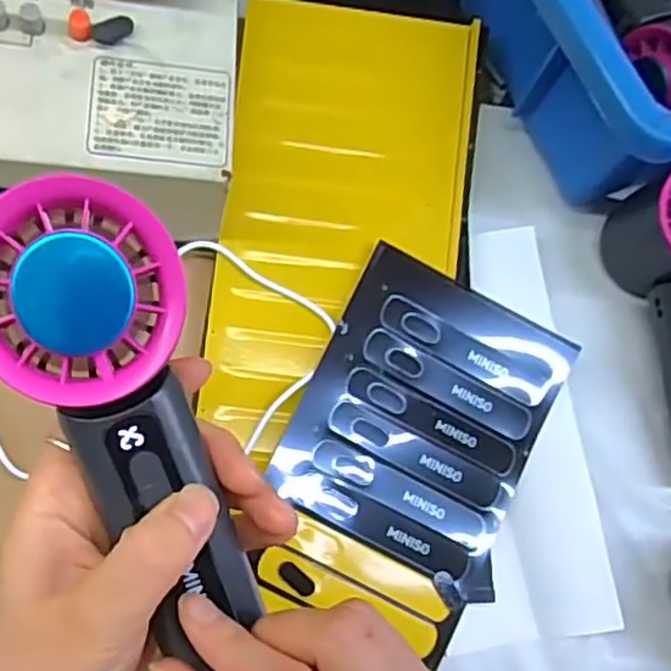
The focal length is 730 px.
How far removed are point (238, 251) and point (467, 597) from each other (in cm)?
20.1

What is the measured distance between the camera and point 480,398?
373 mm

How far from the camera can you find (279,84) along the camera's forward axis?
0.378m

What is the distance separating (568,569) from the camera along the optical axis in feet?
1.214

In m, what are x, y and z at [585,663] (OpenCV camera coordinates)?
(0.122, 0.164, 0.359)

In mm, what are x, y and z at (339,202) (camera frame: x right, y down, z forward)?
(-2, -61, 380)

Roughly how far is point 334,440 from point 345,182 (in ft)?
0.417

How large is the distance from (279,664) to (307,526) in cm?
14.6

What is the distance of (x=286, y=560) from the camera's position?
0.324 m

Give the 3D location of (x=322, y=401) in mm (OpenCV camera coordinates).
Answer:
(-8, 33, 348)

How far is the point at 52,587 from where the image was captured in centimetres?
19.3

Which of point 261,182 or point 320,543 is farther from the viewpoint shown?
point 261,182

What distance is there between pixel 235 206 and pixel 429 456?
0.157 metres

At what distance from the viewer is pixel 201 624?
19.5 cm

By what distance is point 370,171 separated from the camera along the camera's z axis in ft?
1.250

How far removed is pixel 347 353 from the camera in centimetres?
35.8

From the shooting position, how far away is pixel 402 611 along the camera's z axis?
1.084 ft

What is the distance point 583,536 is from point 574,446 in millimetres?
45

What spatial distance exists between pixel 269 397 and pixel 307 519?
2.39 inches
